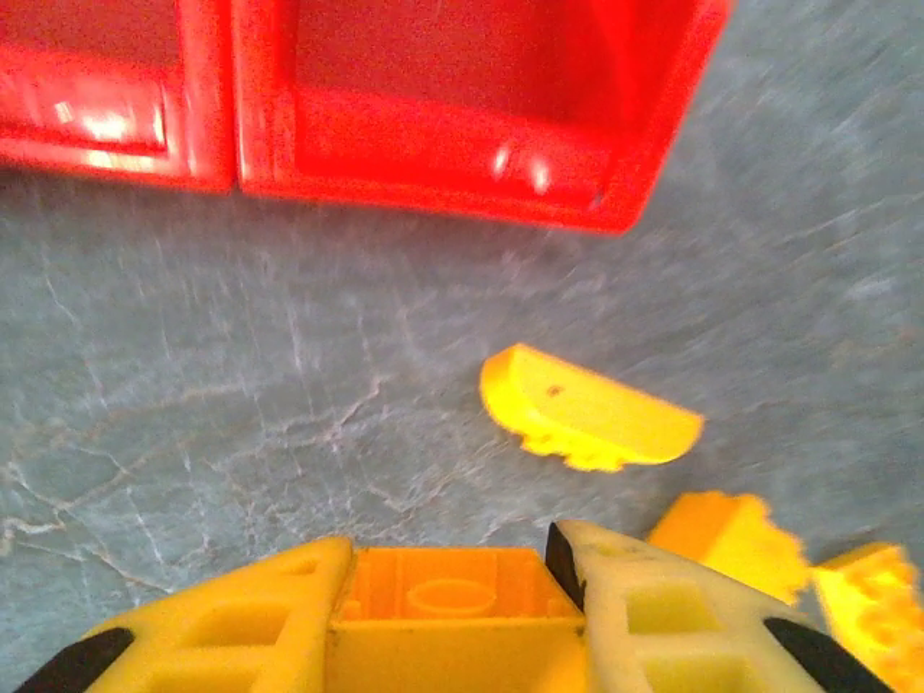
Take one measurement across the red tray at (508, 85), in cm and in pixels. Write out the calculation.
True size: about 11.9 cm
Edge pixels: (237, 115), (682, 115)
Size in the image = 682 - 237 = 445 px
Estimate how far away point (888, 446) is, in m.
0.226
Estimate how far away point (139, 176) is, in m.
0.147
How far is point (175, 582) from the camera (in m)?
0.158
